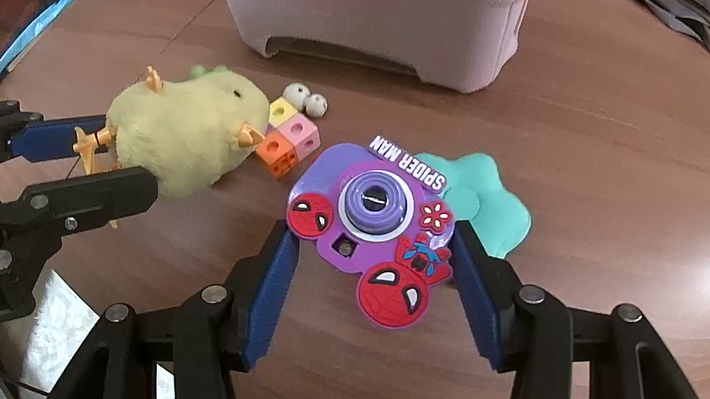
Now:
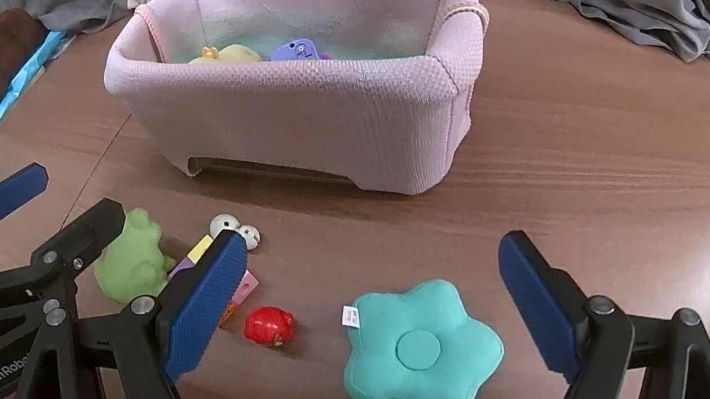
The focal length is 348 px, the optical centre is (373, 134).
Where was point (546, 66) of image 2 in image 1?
[586, 23]
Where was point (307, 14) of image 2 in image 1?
out of view
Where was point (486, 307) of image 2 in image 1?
[517, 189]
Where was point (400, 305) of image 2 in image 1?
[448, 166]
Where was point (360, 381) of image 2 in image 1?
hidden
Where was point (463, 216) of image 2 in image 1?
[503, 117]
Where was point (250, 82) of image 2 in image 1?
out of view
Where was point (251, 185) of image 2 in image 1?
[321, 68]
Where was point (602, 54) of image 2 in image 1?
[637, 26]
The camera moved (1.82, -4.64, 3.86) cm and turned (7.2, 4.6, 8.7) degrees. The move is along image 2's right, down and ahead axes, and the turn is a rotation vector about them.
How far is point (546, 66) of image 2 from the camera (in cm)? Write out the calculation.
Match in image 1: (586, 23)
Lens distortion: too large to triangulate
Depth ≈ 32.0 cm
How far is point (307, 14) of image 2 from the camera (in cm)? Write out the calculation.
Match in image 1: out of view, so can't triangulate
Depth ≈ 25.5 cm
